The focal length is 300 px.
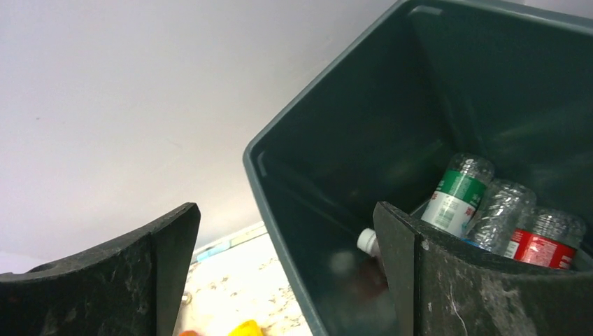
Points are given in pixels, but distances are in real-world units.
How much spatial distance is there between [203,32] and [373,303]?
375mm

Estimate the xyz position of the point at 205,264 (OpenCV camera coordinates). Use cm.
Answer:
(-25.7, 25.8, 83.0)

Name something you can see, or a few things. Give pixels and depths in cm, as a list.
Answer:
- green-labelled bottle (458, 192): 45.2 cm
- bin (364, 140): 41.0 cm

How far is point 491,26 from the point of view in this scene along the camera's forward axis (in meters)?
0.258

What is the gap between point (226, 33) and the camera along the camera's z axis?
38.9 cm

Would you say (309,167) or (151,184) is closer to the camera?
(309,167)

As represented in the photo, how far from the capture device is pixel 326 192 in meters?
0.435

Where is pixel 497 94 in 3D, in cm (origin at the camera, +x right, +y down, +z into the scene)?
(20.9, -8.0, 31.5)

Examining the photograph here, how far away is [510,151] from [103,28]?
0.526 meters

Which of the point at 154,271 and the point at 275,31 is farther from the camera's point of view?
the point at 275,31

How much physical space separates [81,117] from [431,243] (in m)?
0.535

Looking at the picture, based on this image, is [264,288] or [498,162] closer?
[498,162]

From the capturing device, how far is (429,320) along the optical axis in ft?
0.295

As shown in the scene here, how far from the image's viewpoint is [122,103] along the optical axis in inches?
17.69

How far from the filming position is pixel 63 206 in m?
0.645

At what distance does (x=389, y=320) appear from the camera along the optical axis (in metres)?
0.302

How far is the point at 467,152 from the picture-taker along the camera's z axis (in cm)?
47.1

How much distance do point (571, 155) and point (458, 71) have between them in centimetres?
13.9
